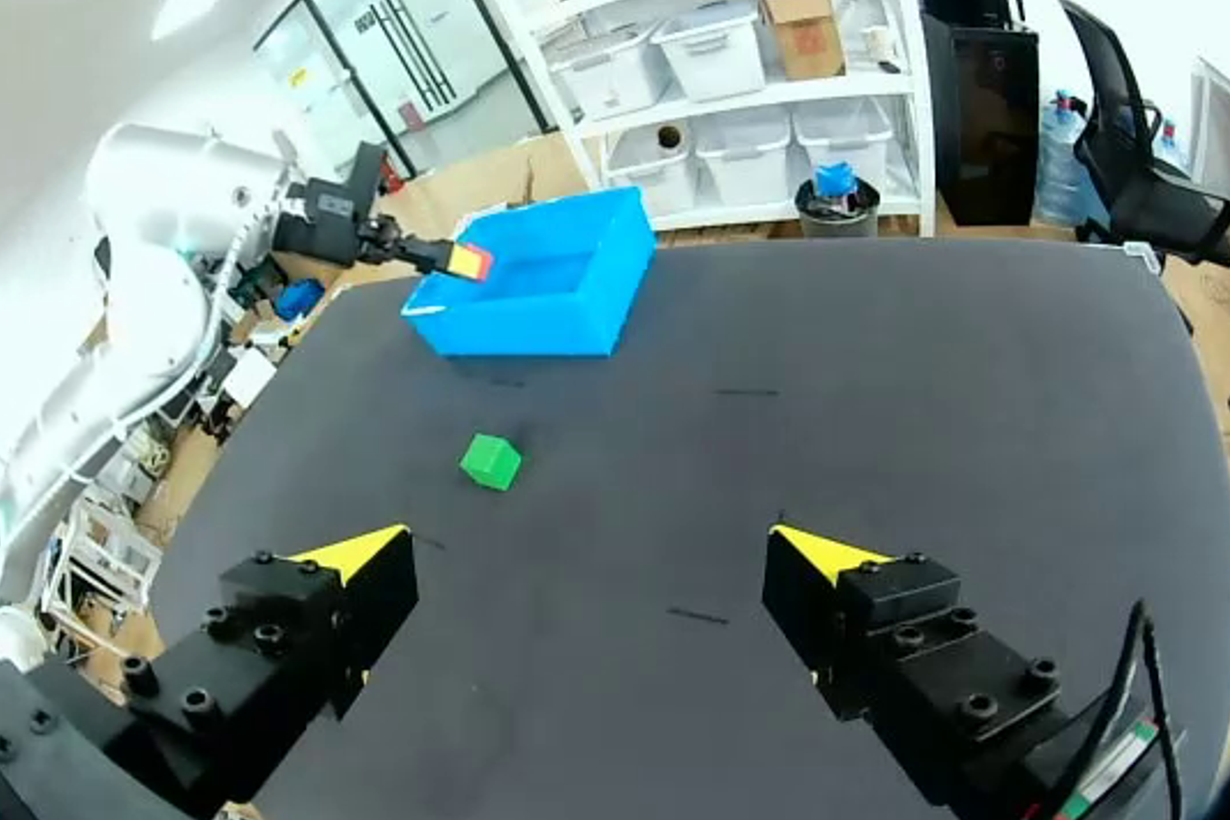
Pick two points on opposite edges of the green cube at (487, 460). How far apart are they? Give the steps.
Actual size ~ 4.7 cm
Endpoints: (463, 452), (520, 471)
Size in the image = sqrt((520 - 463)**2 + (471 - 452)**2) = 60 px
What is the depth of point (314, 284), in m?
2.906
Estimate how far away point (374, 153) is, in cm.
35.0
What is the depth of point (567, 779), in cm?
19.9
